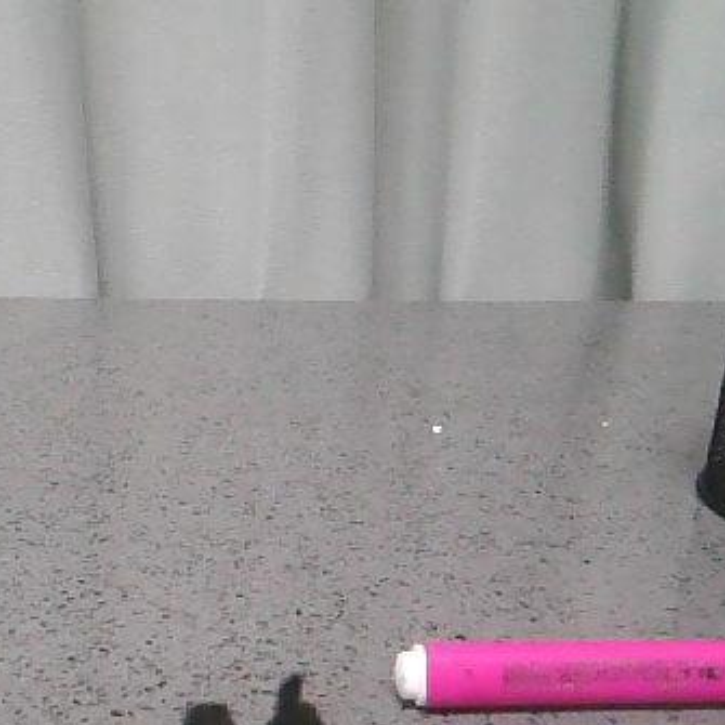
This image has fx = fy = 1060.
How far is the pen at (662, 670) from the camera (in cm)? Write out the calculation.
Physical size ≈ 1.6 cm
Edge pixels: (662, 642), (662, 707)
Size in pixels = 707 - 642 = 65 px
Distance from the camera = focal length × physical size / size in pixels = 1060 × 1.6 / 65 = 26.1 cm
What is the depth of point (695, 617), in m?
0.306
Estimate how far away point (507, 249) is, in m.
0.616
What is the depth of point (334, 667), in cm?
28.0
